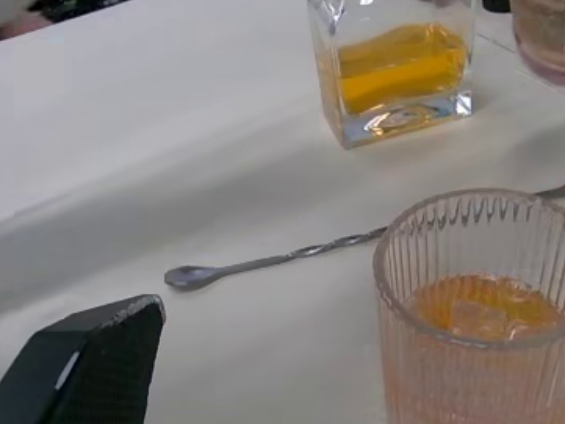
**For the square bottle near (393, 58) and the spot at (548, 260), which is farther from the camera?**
the square bottle near (393, 58)

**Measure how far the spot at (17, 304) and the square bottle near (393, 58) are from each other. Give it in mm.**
roughly 258 millimetres

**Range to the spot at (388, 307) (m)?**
roughly 0.180 metres

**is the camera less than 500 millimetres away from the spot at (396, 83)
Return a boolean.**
true

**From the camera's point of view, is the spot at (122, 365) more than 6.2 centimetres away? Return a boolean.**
true

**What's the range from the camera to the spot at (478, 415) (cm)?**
roughly 18.3 centimetres

